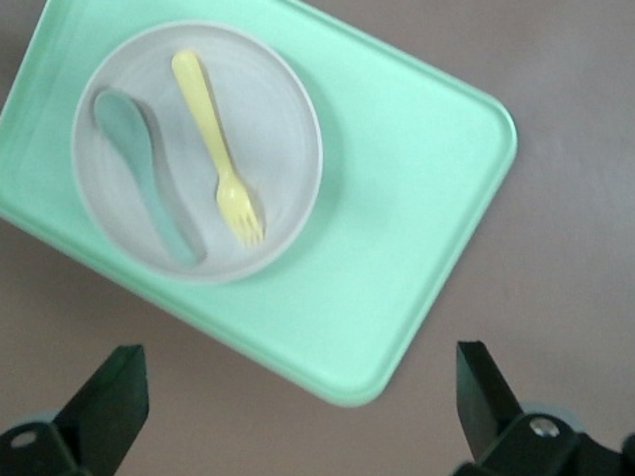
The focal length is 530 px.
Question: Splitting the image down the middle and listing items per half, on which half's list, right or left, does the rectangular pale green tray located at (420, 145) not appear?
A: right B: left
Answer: B

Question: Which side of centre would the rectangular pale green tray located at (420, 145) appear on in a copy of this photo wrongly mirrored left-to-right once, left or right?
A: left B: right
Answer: A

